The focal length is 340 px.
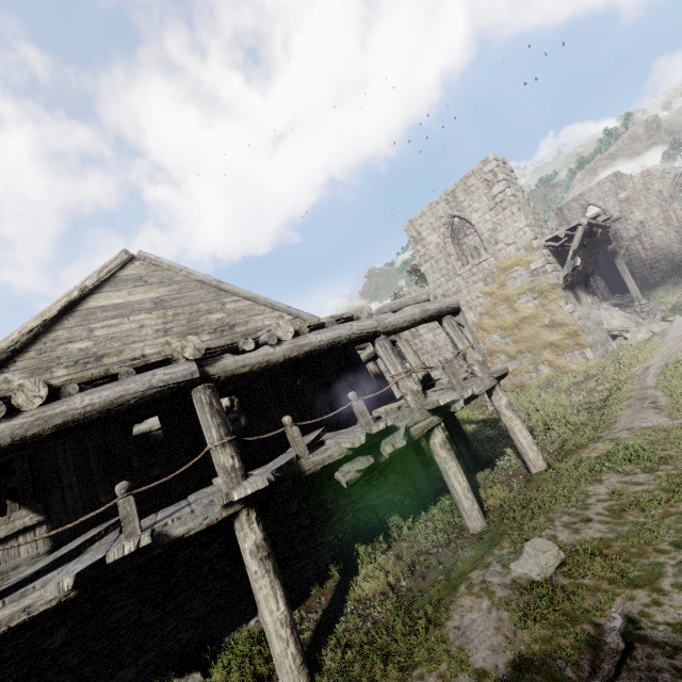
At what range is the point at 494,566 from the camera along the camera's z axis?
216 inches

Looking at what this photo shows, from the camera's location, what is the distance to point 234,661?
18.0 feet

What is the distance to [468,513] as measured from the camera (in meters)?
7.14

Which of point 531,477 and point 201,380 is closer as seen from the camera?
point 201,380

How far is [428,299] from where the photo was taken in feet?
31.2

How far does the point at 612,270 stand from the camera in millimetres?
33188

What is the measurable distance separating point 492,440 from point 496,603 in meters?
8.95

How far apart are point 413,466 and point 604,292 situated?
33.6m

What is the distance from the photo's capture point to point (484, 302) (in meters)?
18.3

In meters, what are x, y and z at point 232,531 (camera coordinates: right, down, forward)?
(-2.19, 3.85, 6.90)

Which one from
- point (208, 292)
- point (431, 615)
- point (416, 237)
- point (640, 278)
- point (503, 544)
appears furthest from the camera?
point (640, 278)

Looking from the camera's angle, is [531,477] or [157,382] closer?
[157,382]

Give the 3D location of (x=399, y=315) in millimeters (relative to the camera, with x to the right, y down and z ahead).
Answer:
(1446, -624, 8492)

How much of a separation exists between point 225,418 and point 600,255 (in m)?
40.4

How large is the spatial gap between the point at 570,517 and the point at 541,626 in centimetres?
245

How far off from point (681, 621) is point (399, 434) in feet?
13.3

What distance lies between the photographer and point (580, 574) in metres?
4.63

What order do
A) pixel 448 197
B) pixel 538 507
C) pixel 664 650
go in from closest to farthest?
pixel 664 650 < pixel 538 507 < pixel 448 197

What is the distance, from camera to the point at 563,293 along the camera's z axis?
15797 millimetres

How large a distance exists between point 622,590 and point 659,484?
8.98 feet

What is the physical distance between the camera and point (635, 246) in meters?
31.1

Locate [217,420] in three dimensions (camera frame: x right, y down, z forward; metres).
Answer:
(-2.05, 1.33, 5.69)

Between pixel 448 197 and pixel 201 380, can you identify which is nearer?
pixel 201 380
